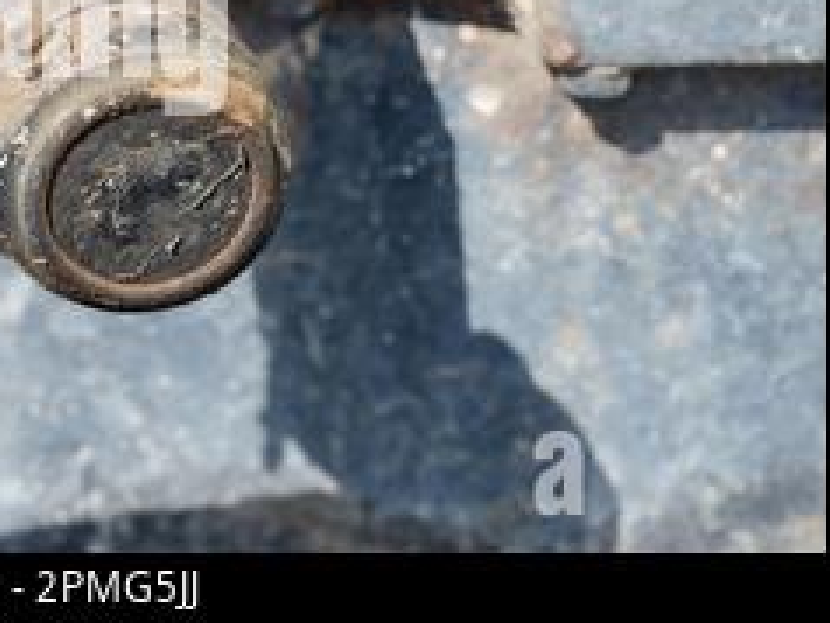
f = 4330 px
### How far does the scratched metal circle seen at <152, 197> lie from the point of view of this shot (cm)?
74.5cm

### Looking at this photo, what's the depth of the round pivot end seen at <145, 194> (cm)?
74.4cm

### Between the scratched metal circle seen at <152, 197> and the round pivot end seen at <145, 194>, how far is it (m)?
0.002m

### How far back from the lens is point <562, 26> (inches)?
37.9in

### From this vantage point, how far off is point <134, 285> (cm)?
75.3cm

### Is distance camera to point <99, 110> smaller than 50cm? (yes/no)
No

